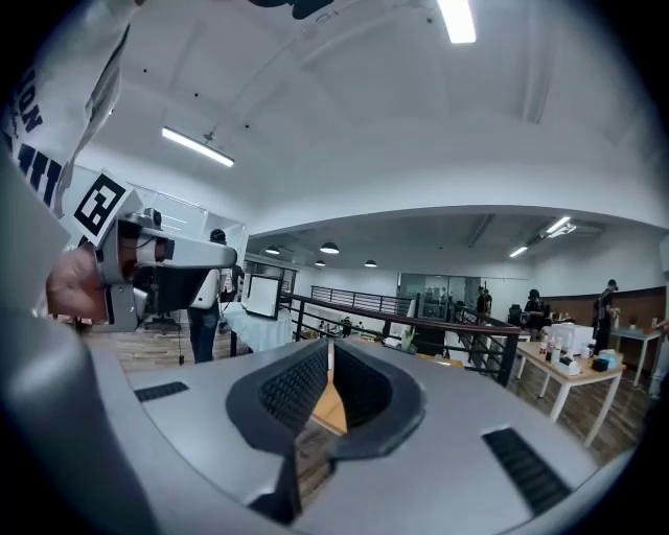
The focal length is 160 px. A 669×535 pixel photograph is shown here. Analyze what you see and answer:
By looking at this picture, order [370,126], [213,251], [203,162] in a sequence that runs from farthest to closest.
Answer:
1. [203,162]
2. [370,126]
3. [213,251]

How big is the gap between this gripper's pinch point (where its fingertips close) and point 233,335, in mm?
2096

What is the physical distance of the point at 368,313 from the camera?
1.701 metres

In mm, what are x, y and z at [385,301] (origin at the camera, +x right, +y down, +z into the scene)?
(2460, 1746, 7064)

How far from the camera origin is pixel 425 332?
15.999 ft

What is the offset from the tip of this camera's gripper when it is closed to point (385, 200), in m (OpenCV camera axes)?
(0.643, -0.827, 1.673)

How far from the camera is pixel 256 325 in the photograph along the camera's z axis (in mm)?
1451

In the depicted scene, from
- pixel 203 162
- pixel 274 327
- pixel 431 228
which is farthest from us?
pixel 431 228

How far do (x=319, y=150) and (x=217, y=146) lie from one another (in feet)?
7.065

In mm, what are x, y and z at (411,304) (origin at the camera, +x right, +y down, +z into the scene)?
(3018, 1552, 5586)

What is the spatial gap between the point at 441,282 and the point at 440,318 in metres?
1.525

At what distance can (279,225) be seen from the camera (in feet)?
9.598

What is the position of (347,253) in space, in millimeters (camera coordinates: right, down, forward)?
(755, -538, 7847)

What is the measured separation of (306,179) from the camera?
2.779 meters

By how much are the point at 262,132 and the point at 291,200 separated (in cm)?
142.5

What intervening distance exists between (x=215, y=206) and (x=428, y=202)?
3916mm

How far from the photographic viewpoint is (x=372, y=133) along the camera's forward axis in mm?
2054

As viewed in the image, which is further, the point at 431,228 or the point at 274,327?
the point at 431,228

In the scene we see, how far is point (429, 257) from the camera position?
6.056 m

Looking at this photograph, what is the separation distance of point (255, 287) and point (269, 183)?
321.9cm

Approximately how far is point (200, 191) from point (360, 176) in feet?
10.754

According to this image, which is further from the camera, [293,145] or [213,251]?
[293,145]

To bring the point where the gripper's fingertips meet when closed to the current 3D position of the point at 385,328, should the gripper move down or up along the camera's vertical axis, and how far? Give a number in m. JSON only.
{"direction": "down", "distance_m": 0.636}

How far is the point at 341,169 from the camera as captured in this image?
7.581 feet

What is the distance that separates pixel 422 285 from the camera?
6345 mm

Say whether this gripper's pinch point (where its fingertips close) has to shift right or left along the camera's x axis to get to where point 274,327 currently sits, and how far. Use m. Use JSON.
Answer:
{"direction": "left", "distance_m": 0.618}

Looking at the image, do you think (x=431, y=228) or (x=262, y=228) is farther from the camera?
(x=431, y=228)
